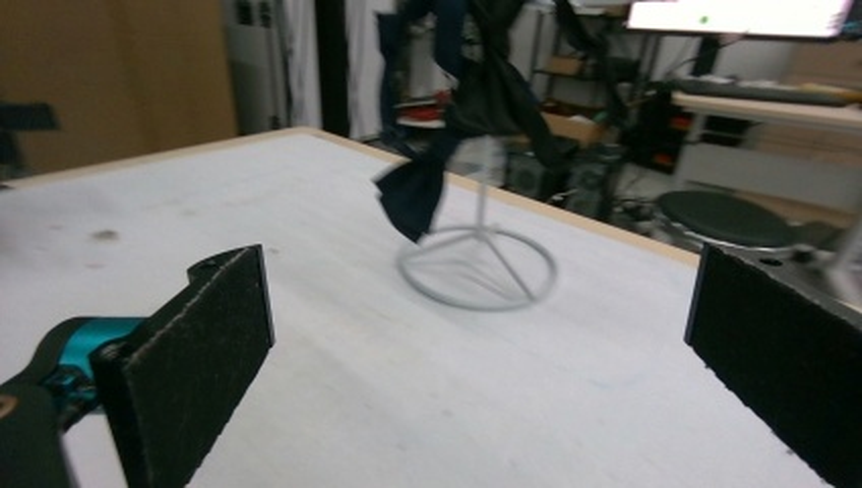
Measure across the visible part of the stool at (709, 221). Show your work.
Real size ≈ 30.2 cm
Edges: (657, 220), (787, 223)
Apparent size = √((787 − 657)² + (223 − 220)²) = 130 px
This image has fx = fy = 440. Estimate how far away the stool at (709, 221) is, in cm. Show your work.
Distance from the camera = focal length × real size ÷ apparent size = 440 × 30.2 ÷ 130 = 102.2 cm
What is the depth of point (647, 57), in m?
2.65
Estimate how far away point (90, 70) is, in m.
1.54
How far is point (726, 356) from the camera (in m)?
0.08
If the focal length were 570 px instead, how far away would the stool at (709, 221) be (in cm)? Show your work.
Distance from the camera = focal length × real size ÷ apparent size = 570 × 30.2 ÷ 130 = 132.4 cm
